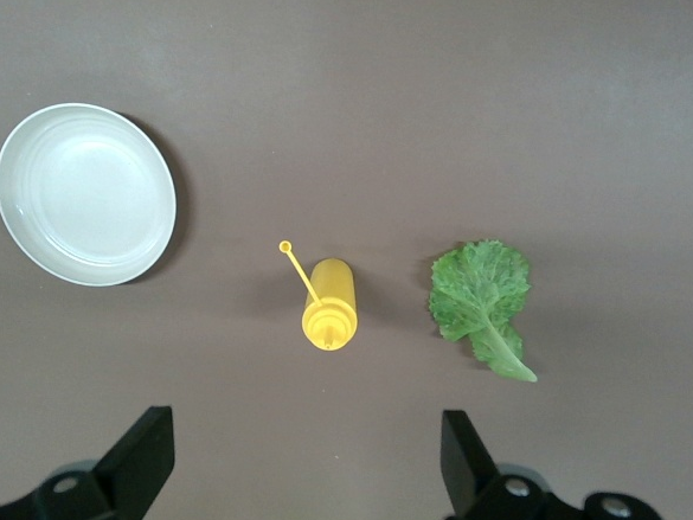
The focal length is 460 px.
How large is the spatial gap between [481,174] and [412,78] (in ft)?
0.41

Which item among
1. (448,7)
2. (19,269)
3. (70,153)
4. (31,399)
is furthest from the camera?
(31,399)

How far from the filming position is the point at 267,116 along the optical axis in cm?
48.7

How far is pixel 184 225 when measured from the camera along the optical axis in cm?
52.0

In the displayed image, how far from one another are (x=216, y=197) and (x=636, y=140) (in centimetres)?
45.9

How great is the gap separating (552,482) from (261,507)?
1.262ft

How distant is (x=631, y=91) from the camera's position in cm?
47.2

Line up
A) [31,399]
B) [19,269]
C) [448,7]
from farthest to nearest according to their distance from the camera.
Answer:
[31,399], [19,269], [448,7]

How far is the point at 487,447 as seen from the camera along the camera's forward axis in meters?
0.58

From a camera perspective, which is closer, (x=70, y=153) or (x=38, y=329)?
(x=70, y=153)

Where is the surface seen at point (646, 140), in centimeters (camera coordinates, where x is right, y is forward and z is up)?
(31.8, 48.4, 12.7)

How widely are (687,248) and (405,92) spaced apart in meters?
0.36

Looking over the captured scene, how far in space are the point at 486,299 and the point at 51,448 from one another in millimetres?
589

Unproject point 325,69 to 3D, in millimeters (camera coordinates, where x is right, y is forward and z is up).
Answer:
(-22, 473, 199)

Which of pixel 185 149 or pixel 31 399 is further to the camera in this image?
pixel 31 399

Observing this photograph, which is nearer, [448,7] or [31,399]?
[448,7]

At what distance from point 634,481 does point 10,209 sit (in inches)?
32.32

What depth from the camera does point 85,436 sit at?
59.4 centimetres

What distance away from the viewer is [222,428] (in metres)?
0.59

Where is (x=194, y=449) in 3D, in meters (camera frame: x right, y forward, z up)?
(-0.197, 0.595, -0.247)

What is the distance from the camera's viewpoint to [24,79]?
48.2 cm

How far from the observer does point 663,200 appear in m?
0.50

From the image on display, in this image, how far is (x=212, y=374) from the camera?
1.860 ft
